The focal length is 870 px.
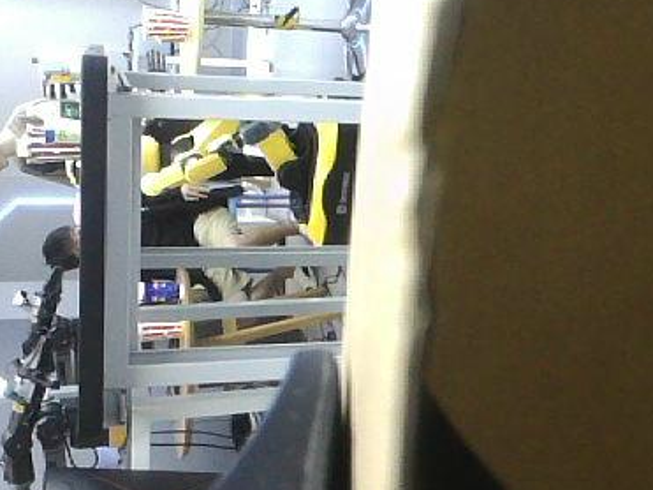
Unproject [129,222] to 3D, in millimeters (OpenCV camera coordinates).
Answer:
(-404, -46, 1797)

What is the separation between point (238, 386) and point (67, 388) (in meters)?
0.389

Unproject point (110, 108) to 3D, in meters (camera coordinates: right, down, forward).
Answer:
(-0.422, -0.267, 1.697)

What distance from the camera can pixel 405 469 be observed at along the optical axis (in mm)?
86

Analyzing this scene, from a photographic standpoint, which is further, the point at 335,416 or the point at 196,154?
the point at 196,154

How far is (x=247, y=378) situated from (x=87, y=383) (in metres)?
0.340

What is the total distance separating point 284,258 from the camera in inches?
113.48

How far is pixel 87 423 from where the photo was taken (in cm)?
185.8

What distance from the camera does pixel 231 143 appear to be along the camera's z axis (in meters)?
3.485

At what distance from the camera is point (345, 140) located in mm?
3420

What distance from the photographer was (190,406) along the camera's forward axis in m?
2.037

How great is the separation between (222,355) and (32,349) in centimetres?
52.7

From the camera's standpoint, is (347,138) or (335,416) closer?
(335,416)

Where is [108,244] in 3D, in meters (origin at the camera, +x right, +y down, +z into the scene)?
(-0.437, -0.003, 1.763)

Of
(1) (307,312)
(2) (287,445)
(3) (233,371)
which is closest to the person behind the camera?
(2) (287,445)

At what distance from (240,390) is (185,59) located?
1667mm

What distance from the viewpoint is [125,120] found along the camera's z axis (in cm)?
172.7

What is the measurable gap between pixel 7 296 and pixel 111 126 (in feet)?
14.361

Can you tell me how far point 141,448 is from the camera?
2.049 metres

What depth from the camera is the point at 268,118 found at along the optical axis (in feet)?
5.764

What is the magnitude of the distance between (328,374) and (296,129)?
11.676 feet

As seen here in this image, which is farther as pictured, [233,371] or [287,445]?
[233,371]

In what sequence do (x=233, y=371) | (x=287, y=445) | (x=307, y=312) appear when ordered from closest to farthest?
(x=287, y=445) → (x=233, y=371) → (x=307, y=312)
